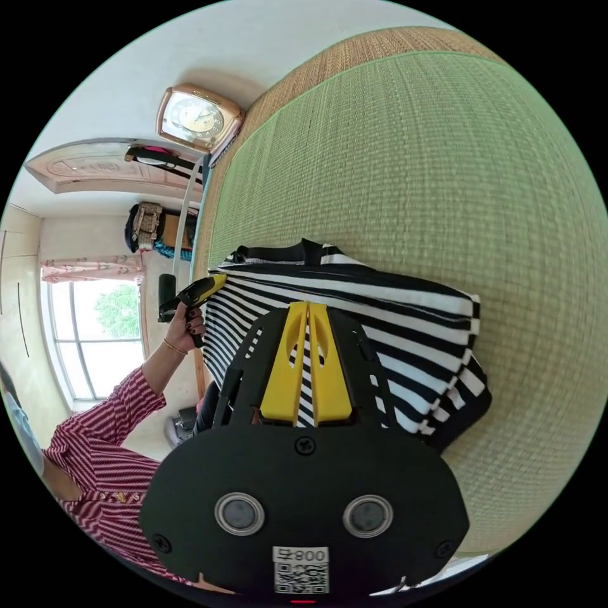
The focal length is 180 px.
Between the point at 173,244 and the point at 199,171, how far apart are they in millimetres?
1741

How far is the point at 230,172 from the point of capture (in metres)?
0.58

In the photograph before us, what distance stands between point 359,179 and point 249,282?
0.964 feet

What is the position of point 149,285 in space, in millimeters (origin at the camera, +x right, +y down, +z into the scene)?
(-2962, -445, 2595)

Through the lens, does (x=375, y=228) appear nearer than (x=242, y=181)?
Yes

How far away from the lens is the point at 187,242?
229.0cm

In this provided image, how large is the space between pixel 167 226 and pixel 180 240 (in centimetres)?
185.2

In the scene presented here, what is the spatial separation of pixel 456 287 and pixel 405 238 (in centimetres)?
7.7

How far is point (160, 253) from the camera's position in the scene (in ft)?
8.11

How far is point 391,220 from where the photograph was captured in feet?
0.59

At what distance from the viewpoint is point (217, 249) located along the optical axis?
0.62 meters

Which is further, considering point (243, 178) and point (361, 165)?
point (243, 178)

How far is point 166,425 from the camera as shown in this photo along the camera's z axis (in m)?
3.04

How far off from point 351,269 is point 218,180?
3.117 ft

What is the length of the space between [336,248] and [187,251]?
3.21m

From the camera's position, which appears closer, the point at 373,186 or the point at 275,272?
the point at 373,186

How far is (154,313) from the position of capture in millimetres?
2767

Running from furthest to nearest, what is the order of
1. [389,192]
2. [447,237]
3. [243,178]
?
[243,178], [389,192], [447,237]

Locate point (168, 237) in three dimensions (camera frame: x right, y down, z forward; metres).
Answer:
(-2.056, -1.066, 2.080)

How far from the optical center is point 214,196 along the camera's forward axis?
2.399ft

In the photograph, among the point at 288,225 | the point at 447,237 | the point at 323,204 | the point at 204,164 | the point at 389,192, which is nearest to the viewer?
the point at 447,237

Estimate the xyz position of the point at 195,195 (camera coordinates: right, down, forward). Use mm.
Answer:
(-1453, -1496, 1796)

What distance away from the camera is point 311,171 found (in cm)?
26.7
